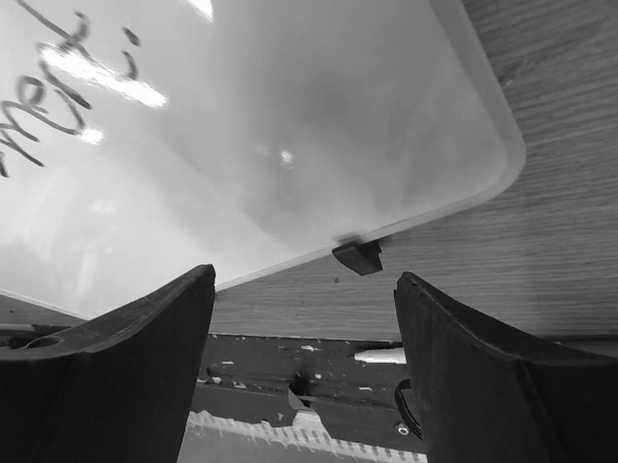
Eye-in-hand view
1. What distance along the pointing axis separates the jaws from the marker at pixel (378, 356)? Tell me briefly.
15 mm more.
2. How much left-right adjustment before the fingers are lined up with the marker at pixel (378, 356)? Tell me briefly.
Approximately 48 mm right.
